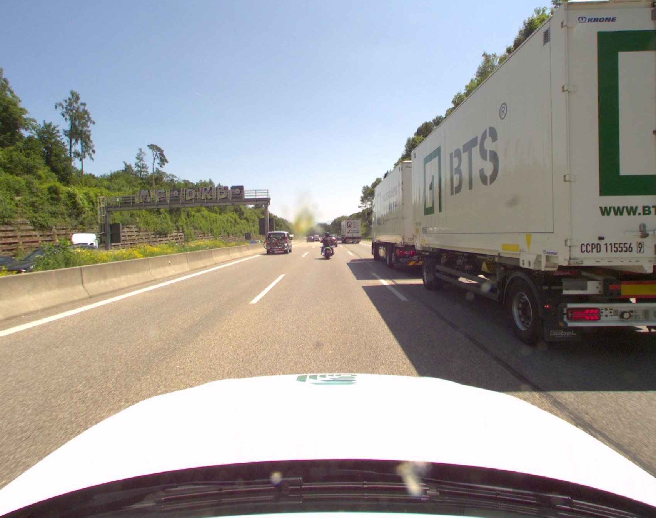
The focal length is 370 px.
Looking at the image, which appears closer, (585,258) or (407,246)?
(585,258)

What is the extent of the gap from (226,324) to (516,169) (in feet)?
16.7

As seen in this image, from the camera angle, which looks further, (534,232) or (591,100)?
(534,232)

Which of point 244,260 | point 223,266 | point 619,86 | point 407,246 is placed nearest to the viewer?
point 619,86

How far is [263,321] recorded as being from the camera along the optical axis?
668cm

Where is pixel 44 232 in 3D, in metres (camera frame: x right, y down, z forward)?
(-29.63, -2.74, 38.33)

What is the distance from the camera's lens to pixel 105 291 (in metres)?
10.1

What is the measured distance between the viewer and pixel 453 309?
7.55 metres

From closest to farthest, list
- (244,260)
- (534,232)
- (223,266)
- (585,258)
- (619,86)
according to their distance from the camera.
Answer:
(619,86), (585,258), (534,232), (223,266), (244,260)

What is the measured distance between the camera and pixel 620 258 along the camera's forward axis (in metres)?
3.55

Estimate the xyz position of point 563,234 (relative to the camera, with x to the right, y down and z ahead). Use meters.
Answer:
(2.59, -0.27, 4.15)

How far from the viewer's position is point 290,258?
940 inches

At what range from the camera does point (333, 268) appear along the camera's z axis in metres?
16.7

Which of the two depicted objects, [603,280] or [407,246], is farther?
[407,246]

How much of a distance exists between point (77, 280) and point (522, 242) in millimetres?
9740

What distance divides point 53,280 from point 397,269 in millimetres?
11617

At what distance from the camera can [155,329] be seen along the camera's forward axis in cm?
620

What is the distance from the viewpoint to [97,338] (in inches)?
223

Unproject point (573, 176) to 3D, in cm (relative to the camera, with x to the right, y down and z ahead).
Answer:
(258, -86, 392)

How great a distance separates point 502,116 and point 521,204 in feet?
4.68

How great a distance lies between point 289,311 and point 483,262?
13.1 ft

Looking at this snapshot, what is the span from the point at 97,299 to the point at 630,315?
10.3 m

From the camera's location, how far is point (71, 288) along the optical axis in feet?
29.2
